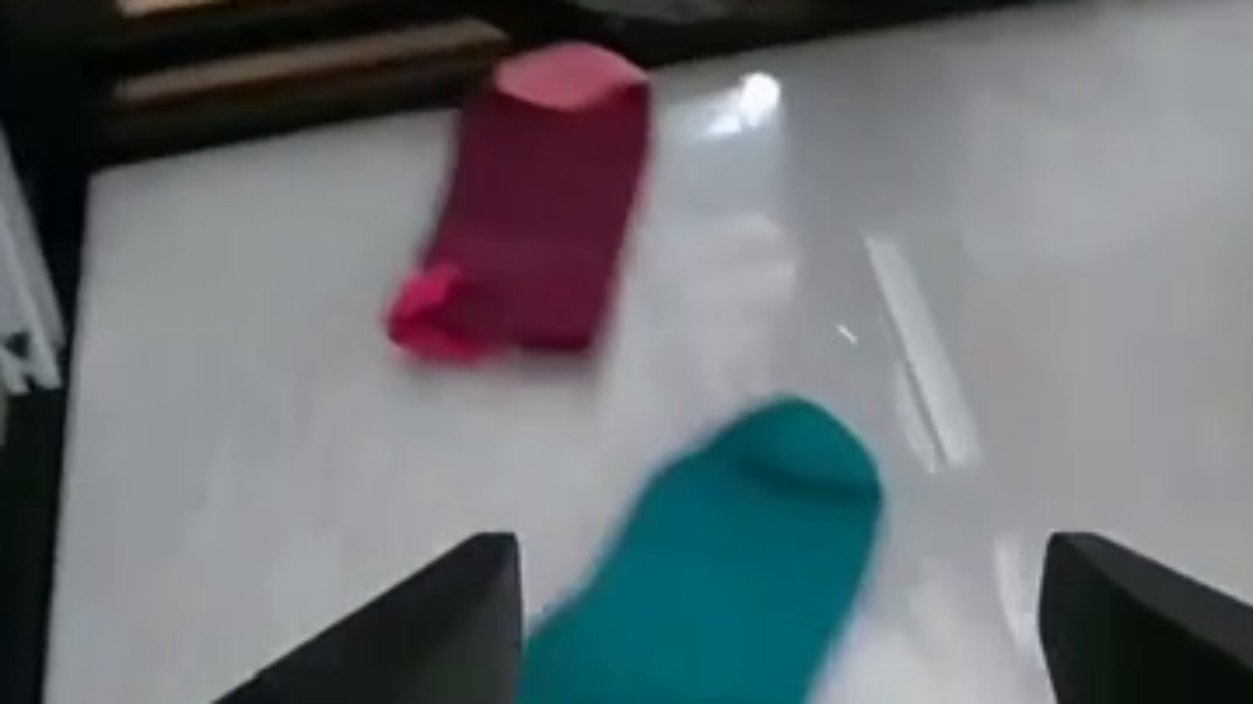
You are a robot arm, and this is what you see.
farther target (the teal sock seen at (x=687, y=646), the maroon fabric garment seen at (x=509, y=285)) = The maroon fabric garment.
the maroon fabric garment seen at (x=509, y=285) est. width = 2.8 inches.
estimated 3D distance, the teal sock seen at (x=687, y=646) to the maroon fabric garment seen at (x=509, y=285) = 5.9 inches.
